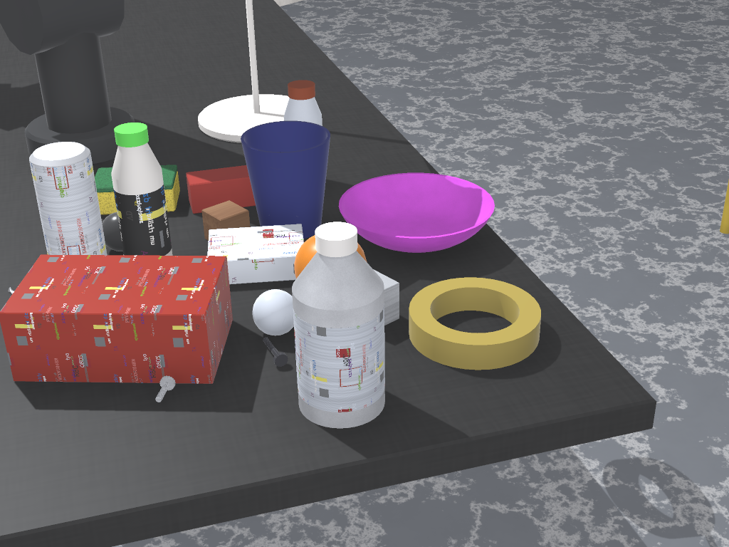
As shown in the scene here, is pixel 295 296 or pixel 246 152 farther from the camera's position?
pixel 246 152

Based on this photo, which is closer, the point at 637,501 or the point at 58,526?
the point at 58,526

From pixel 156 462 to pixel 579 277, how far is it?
1.77 m

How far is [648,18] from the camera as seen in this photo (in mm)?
4405

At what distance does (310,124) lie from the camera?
101.8 cm

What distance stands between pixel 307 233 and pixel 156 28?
0.90 m

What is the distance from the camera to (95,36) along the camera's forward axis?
1167 mm

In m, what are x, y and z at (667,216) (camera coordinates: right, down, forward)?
(0.810, -0.153, 2.623)

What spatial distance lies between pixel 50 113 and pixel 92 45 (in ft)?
0.32

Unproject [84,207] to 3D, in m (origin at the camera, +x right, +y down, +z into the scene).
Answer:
(-0.252, -0.059, 0.883)

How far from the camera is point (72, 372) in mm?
788

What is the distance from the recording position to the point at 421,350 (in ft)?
2.69

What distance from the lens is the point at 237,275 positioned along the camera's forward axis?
3.039 feet

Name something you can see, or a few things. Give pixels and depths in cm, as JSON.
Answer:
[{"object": "bolt", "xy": [165, 386], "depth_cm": 77.3}, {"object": "box", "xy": [119, 319], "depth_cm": 76.2}]

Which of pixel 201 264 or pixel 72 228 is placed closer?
pixel 201 264

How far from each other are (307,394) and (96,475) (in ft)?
0.53

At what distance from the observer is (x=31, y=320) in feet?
2.51

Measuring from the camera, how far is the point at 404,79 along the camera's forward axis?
12.122ft
